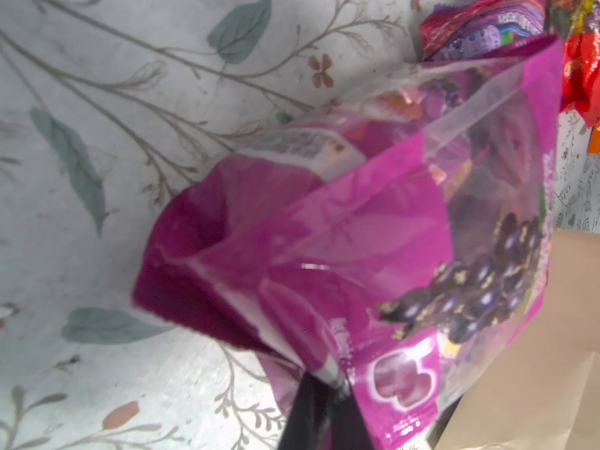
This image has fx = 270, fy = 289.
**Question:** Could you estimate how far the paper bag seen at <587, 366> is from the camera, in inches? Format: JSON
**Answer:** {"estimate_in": 7.8}

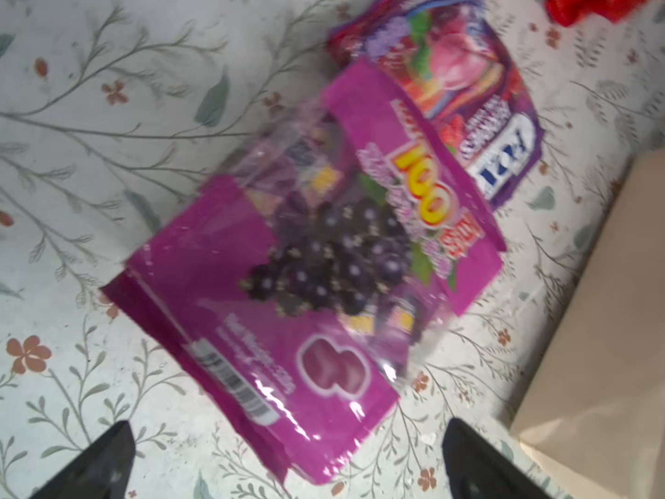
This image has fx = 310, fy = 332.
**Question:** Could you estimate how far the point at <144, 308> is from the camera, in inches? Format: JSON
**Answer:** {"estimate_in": 4.7}

